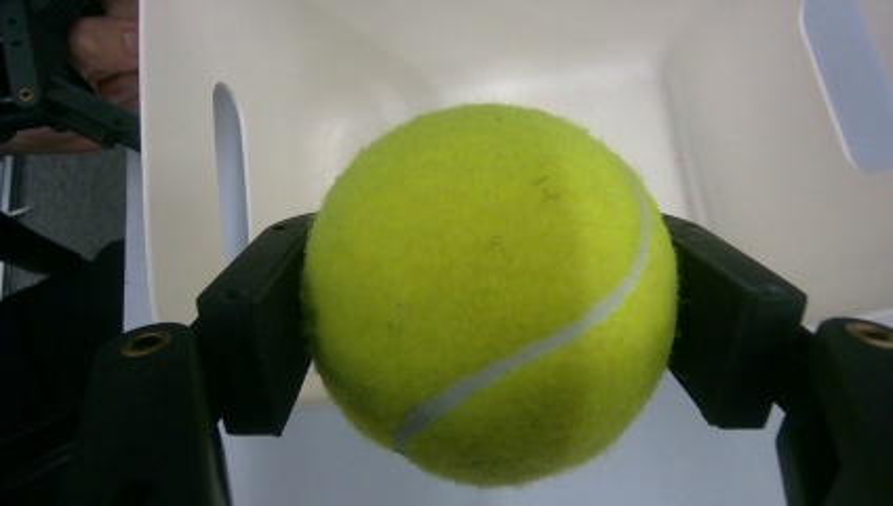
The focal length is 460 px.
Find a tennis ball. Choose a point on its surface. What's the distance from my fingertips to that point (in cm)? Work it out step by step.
Where the fingertips would meet: at (481, 279), depth ~ 11.2 cm
Tennis ball: at (487, 296), depth ~ 6.6 cm
Forward = object depth - fingertip depth = 6.6 - 11.2 = -4.6 cm
Right of the fingertips ~ -0.3 cm
Down from the fingertips ~ 0.0 cm
Distance = sqrt(forward**2 + right**2 + down**2) = sqrt((-4.6)**2 + (-0.3)**2 + 0.0**2) = 4.6 cm
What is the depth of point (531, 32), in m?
0.269
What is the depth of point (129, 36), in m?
0.213
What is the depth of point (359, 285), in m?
0.072
